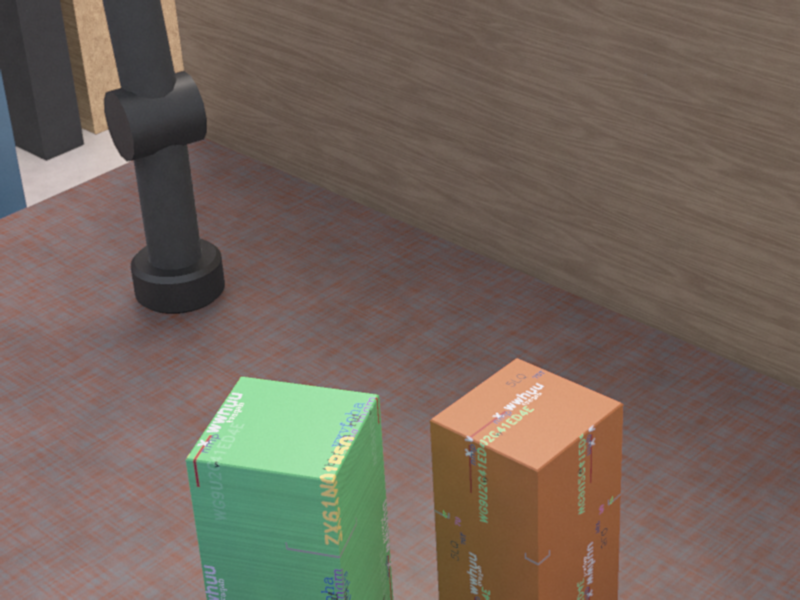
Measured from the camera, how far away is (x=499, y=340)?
1.242 meters

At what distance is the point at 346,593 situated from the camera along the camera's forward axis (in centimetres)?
79.7

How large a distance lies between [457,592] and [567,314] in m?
0.441

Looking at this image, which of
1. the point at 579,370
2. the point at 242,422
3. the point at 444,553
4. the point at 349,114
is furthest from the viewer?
the point at 349,114

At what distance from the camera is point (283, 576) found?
0.798 m

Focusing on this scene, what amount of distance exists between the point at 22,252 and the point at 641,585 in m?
0.666

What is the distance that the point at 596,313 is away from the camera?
1.268 meters

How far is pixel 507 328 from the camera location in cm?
125.6

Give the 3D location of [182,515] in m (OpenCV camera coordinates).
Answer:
(-0.147, 0.145, 1.078)

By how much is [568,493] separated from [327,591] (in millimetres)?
131

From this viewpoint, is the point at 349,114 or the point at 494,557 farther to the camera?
the point at 349,114

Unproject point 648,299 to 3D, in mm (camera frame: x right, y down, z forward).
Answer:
(194, 0, 1246)

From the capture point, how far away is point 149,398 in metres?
1.199

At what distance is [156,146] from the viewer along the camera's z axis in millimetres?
1226

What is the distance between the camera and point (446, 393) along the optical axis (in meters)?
1.184

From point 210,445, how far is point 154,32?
508 mm

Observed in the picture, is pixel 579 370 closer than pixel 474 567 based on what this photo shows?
No

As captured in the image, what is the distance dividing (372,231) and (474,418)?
0.601 m

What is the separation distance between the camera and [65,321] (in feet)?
4.260

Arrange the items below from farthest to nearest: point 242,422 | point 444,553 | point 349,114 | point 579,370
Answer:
point 349,114
point 579,370
point 444,553
point 242,422

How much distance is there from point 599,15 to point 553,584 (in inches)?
19.39

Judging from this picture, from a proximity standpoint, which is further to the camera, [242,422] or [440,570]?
[440,570]

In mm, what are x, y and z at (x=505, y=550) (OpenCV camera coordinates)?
(54, 129, 821)
